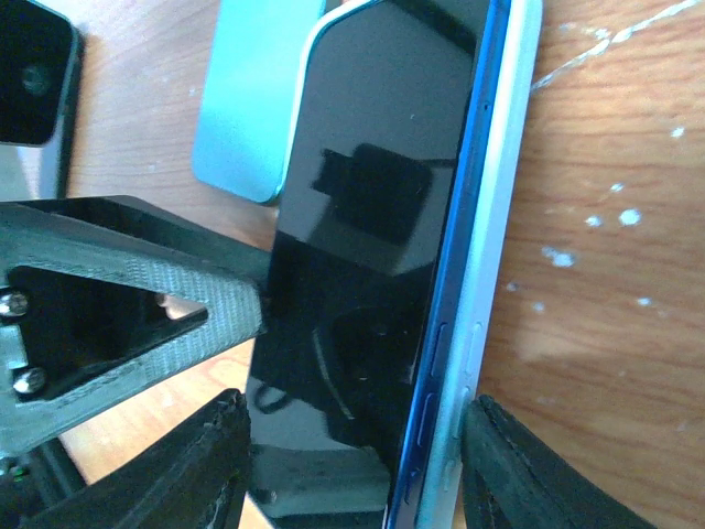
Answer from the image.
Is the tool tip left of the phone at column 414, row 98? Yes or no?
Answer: Yes
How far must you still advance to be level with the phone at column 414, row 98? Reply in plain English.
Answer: The axial distance from the jaws to the phone at column 414, row 98 is 3.6 centimeters.
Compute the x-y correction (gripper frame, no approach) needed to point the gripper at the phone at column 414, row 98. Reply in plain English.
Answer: The sideways and vertical offset from the gripper's axis to the phone at column 414, row 98 is 1.2 centimeters right and 6.1 centimeters up.
